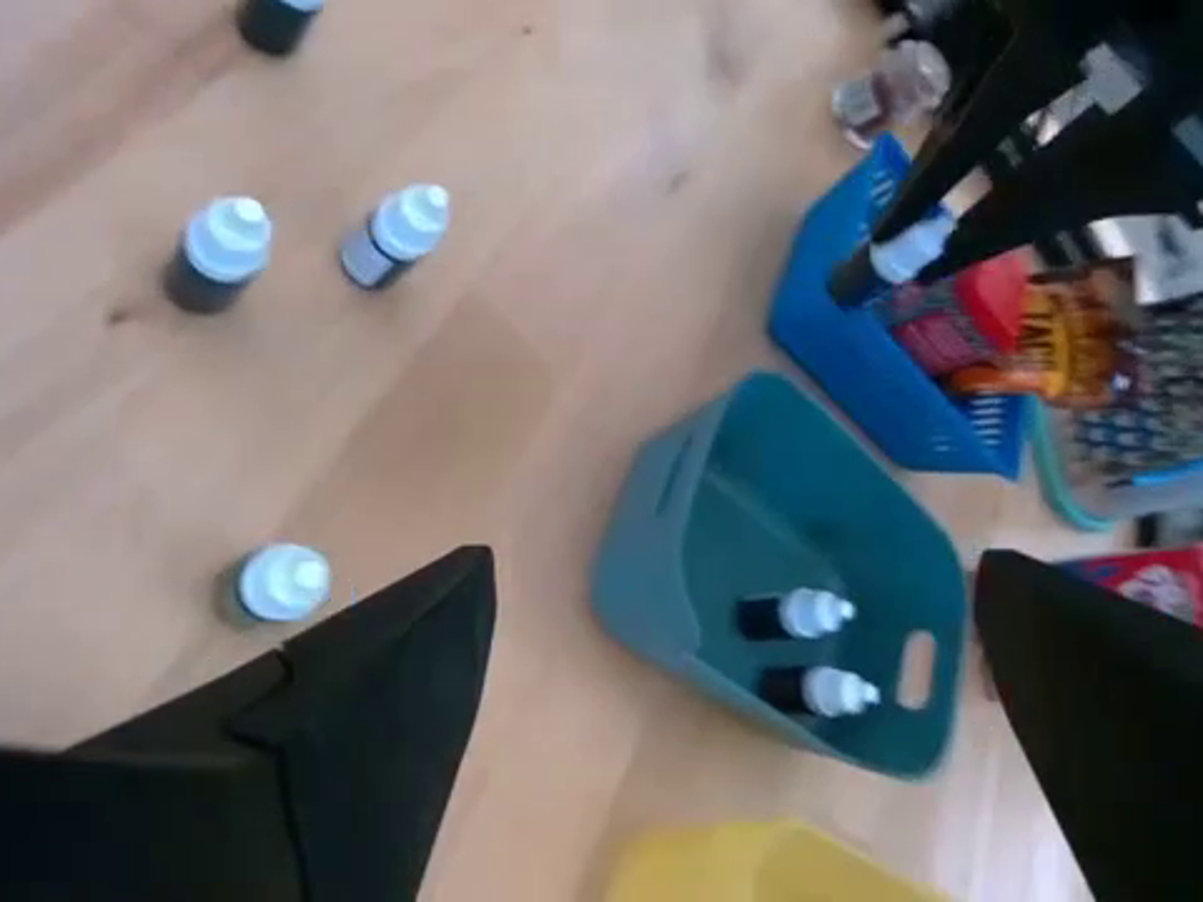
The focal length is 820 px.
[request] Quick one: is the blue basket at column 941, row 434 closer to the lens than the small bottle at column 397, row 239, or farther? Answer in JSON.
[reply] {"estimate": "farther"}
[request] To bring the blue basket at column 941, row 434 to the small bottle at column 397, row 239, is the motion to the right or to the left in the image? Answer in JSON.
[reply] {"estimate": "left"}
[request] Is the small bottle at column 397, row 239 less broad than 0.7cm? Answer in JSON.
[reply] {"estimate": false}
